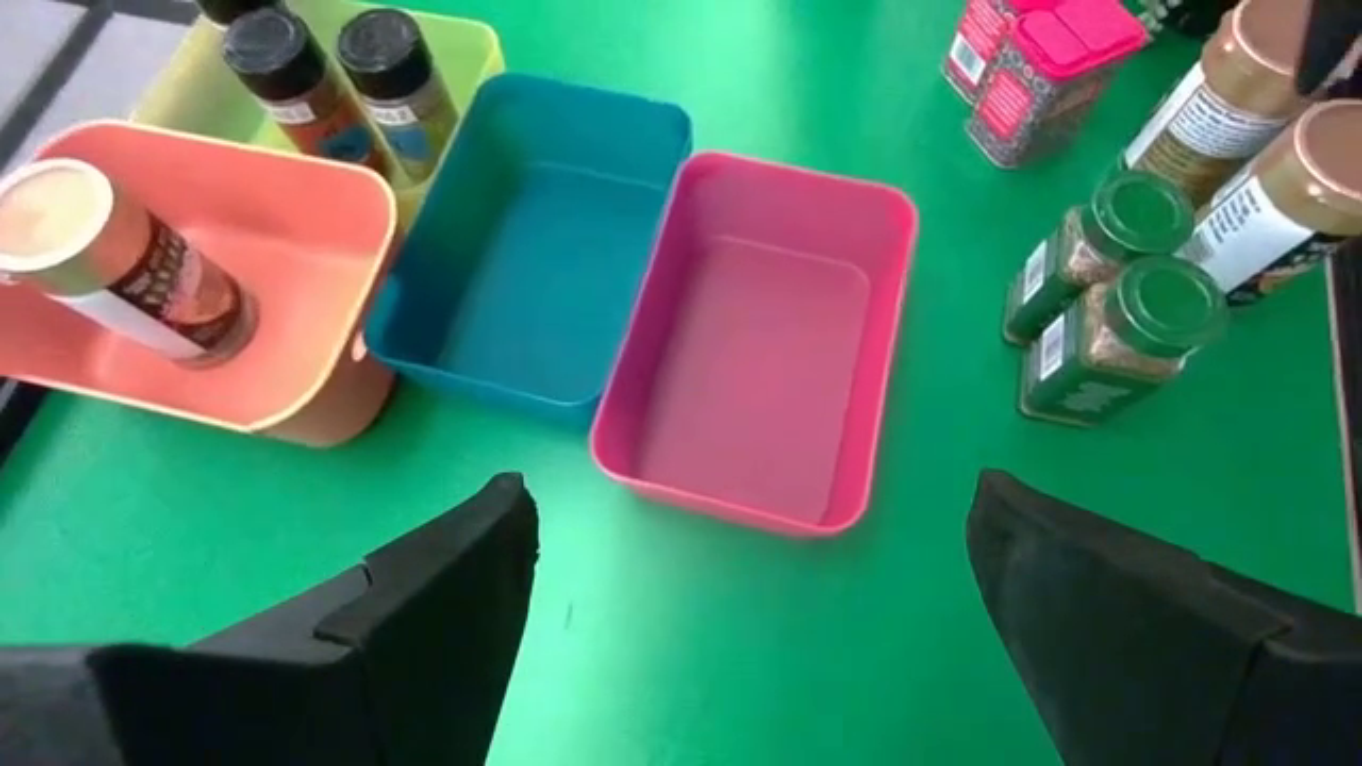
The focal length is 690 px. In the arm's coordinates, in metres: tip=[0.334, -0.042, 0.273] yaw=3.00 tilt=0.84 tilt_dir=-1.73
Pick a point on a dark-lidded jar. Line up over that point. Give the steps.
Dark-lidded jar: pixel (1114, 347)
Spot straight below the gripper: (702, 678)
Gap right in the image ≈ 0.180 m
Gap up in the image ≈ 0.126 m
Image right, in the arm's axes = (cos(yaw), sin(yaw)) = (cos(3.00), sin(3.00)) = (-0.990, 0.141)
Image up, in the arm's axes = (-sin(yaw), cos(yaw)) = (-0.141, -0.990)
Move = gap right * image right + gap up * image up = 0.180 * (-0.990, 0.141) + 0.126 * (-0.141, -0.990) = (-0.196, -0.099) m
New position = tip + move = (0.334, -0.042) + (-0.196, -0.099) = (0.138, -0.141) m
Length of the move = sqrt((-0.196)^2 + (-0.099)^2) = 0.220 m
Lined up before moving (within 0.02 m)? 0.220 >= 0.02, so no
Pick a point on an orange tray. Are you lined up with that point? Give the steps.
Orange tray: pixel (286, 213)
Spot straight below the gripper: (702, 678)
Gap right in the image ≈ -0.246 m
Gap up in the image ≈ 0.249 m
Image right, in the arm's axes = (cos(yaw), sin(yaw)) = (cos(3.00), sin(3.00)) = (-0.990, 0.141)
Image up, in the arm's axes = (-sin(yaw), cos(yaw)) = (-0.141, -0.990)
Move = gap right * image right + gap up * image up = -0.246 * (-0.990, 0.141) + 0.249 * (-0.141, -0.990) = (0.208, -0.281) m
New position = tip + move = (0.334, -0.042) + (0.208, -0.281) = (0.542, -0.323) m
Length of the move = sqrt(0.208^2 + (-0.281)^2) = 0.350 m
Lined up (within 0.02 m)? 0.350 >= 0.02, so no
